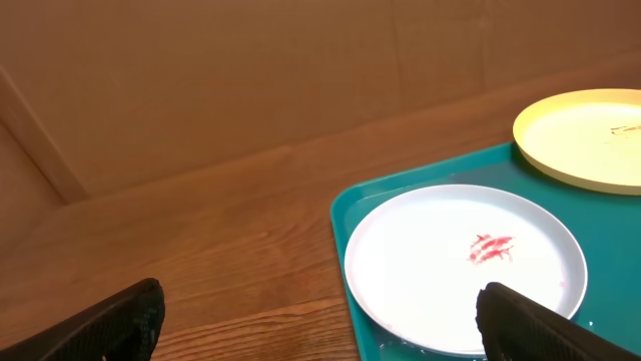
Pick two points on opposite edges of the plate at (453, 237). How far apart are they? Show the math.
Real span: about 18.0 cm
Edges: (363, 308), (561, 223)
Span in the image = sqrt((561 - 363)^2 + (308 - 223)^2) = 215 px
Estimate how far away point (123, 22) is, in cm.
50.9
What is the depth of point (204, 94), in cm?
57.1
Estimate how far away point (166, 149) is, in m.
0.62
